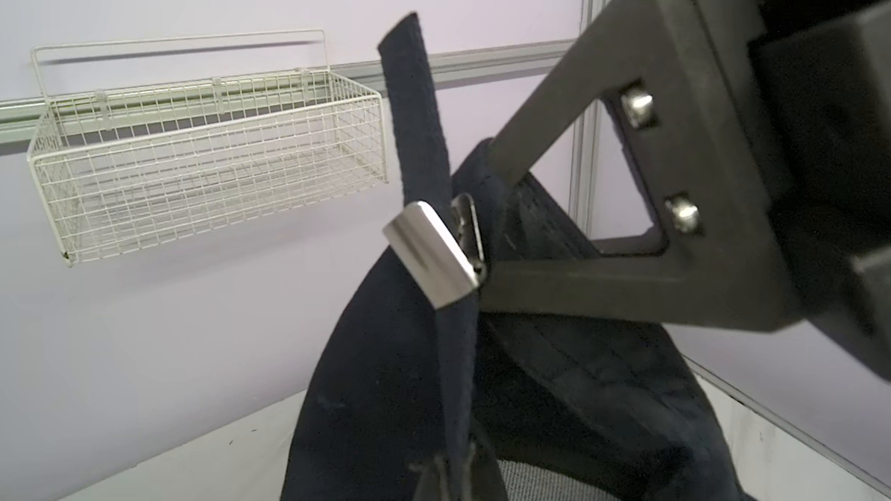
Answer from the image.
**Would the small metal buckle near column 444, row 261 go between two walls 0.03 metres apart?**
yes

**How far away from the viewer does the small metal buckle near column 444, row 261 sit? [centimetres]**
11 centimetres, roughly.

